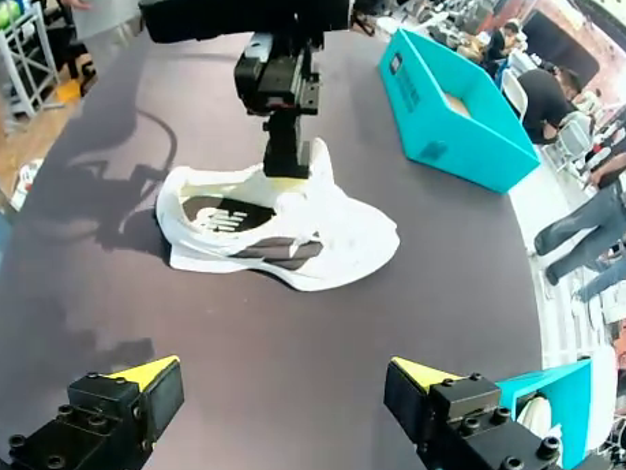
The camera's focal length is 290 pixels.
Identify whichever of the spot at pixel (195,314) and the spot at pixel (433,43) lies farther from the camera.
The spot at pixel (433,43).
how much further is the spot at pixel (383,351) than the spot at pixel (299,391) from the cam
Approx. 0.05 meters.
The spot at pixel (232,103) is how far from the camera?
Approx. 0.46 meters.
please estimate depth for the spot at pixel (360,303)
Approx. 0.36 meters.
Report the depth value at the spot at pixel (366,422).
Approx. 0.29 meters.
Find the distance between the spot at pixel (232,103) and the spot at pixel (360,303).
Approx. 0.39 meters.
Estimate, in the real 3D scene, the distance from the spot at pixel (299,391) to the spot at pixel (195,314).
Approx. 0.15 meters.
